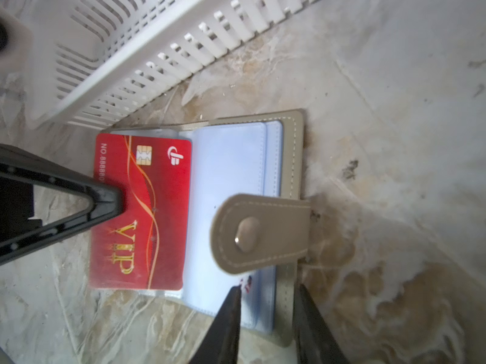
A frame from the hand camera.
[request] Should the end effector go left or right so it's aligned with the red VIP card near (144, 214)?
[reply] To line up with the red VIP card near (144, 214), the gripper must shift left.
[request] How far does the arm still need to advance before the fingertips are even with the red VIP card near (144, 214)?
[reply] Counting only the direction the gripper points, the red VIP card near (144, 214) is ahead of the jaw tips by 38mm.
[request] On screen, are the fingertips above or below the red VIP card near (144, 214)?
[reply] In the image, the fingertips are below the red VIP card near (144, 214).
